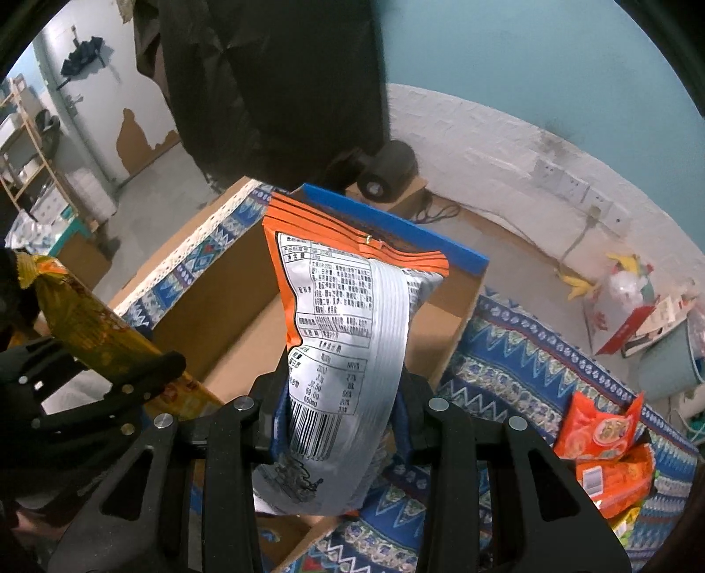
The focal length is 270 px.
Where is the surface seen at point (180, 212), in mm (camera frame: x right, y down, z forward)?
(-828, -376, 1192)

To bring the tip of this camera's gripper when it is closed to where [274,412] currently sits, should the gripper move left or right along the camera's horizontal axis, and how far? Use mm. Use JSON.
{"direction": "left", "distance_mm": 21}

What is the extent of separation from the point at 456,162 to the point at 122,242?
1.66 meters

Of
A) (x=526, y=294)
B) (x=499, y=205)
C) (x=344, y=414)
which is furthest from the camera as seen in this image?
(x=499, y=205)

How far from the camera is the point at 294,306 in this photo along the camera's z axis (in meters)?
0.09

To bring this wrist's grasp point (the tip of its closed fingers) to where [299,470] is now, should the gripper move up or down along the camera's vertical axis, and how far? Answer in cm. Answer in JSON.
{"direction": "down", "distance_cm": 3.1}

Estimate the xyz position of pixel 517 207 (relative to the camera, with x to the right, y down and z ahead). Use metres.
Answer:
(0.551, -0.245, 0.698)

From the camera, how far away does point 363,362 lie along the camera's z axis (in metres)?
0.08

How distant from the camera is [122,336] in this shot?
0.382 feet

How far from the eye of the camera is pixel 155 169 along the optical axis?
1.64 meters

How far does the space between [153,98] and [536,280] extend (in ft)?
9.06

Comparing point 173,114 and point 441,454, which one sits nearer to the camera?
point 441,454

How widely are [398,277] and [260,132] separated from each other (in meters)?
0.58

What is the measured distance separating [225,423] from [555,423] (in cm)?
33.0

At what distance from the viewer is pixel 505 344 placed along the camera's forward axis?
0.839 ft

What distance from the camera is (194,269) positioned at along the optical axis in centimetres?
40.8

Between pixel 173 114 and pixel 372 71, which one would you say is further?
pixel 372 71

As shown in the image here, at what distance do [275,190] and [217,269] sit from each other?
26.2cm

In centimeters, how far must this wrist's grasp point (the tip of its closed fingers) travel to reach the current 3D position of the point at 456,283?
17.4

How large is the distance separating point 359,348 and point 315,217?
0.05 m

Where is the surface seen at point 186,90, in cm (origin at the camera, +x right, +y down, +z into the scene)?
(-37.1, -46.7, 44.6)

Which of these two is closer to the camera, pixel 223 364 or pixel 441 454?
pixel 441 454

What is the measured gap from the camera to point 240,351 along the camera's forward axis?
12.32 inches

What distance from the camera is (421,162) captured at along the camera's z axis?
847mm

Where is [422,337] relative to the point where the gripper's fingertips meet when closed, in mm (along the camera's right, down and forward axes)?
(90, 22, 165)

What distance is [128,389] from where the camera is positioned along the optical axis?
10.2cm

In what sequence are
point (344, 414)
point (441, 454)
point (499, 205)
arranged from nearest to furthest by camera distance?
1. point (441, 454)
2. point (344, 414)
3. point (499, 205)
